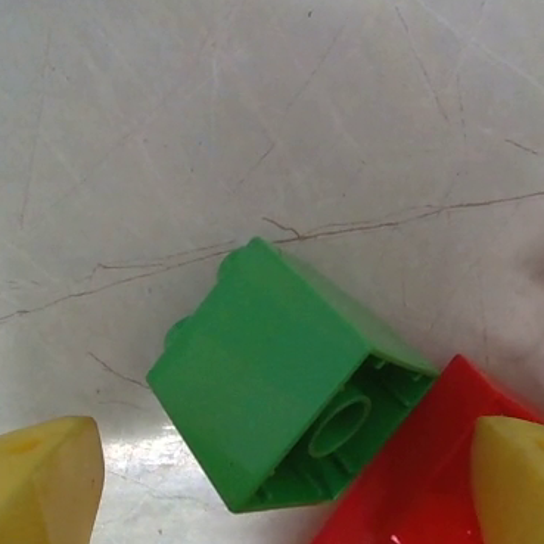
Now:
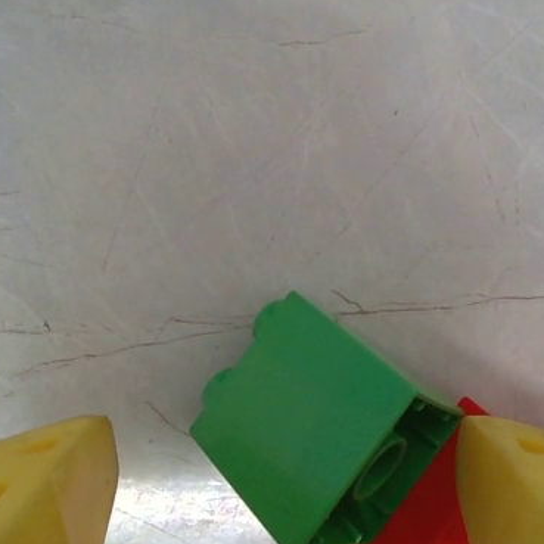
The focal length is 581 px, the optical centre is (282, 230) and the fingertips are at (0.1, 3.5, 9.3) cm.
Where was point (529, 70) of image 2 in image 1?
out of view
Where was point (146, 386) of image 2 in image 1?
[85, 337]
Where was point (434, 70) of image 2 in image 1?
out of view
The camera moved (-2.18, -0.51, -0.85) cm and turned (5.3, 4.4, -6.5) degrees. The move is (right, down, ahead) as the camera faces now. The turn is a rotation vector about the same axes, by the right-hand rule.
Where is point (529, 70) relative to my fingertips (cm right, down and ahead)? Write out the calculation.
Match in image 1: out of view, so can't triangulate
Estimated depth ~ 11.7 cm
Right of the camera = (x - centre x) * depth / focal length = (529 - 282) * 11.7 / 581 = 5.0 cm
Down from the camera = (y - centre y) * depth / focal length = (70 - 230) * 11.7 / 581 = -3.2 cm
Offset = (right, down, depth) - fingertips = (5.0, -3.2, 11.7) - (0.1, 3.5, 9.3) = (4.9, -6.7, 2.4) cm
Would the fingertips close on that exact spot? no
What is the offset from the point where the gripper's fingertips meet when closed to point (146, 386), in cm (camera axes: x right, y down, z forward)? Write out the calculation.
Match in image 1: (85, 337)
Lens distortion: small
With the camera's turn undone = (85, 337) rotated by (-5.3, -4.4, 6.5) degrees = (15, 371)
Disparity in x = 15 - 146 = -131 px
Pixels from centre = 15 - 282 = -267 px
Depth = (focal length * move right - pixels from centre * move ahead) / disparity = (581 * (-2.18) - (-267) * (-0.85)) / (-131) = (-1266.58 - 226.95) / (-131) = -1493.53 / (-131) = 11.4 cm
Right of the camera = (x - centre x) * depth / focal length = (146 - 282) * 11.4 / 581 = -2.7 cm
Down from the camera = (y - centre y) * depth / focal length = (386 - 230) * 11.4 / 581 = 3.1 cm
Offset = (right, down, depth) - fingertips = (-2.7, 3.1, 11.4) - (0.1, 3.5, 9.3) = (-2.8, -0.4, 2.1) cm
Would the fingertips close on that exact spot? no
